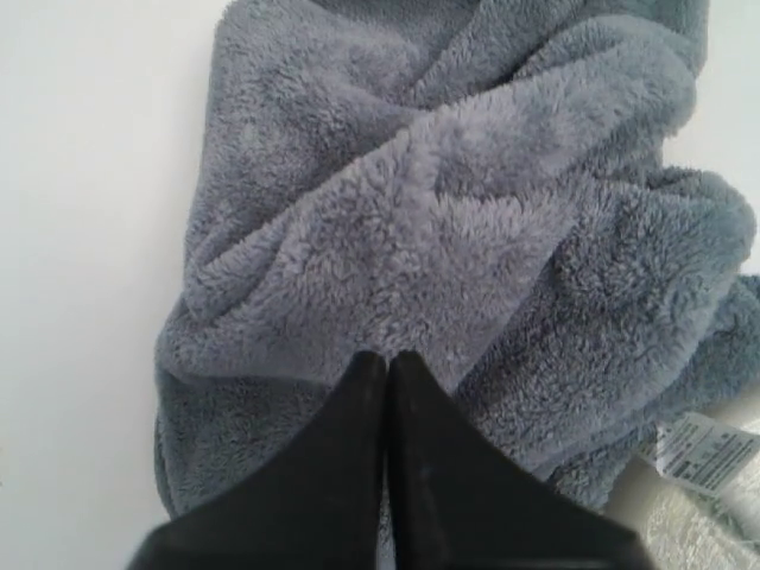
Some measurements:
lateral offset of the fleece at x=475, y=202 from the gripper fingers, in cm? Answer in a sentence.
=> For the fingers to line up with the fleece at x=475, y=202, the hand should shift 2.4 centimeters right.
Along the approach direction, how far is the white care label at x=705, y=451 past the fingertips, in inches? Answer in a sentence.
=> The approach-axis offset between the TCP and the white care label at x=705, y=451 is 2.5 inches.
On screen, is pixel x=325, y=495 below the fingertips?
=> Yes.
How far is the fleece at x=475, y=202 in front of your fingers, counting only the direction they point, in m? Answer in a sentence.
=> Counting only the direction the gripper points, the fleece at x=475, y=202 is ahead of the jaw tips by 0.046 meters.
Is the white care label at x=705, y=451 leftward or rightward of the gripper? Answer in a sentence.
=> Compared with the jaws, the white care label at x=705, y=451 is off to the right.
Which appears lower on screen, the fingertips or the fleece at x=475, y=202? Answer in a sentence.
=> In the frame, the fingertips appear lower than the fleece at x=475, y=202.
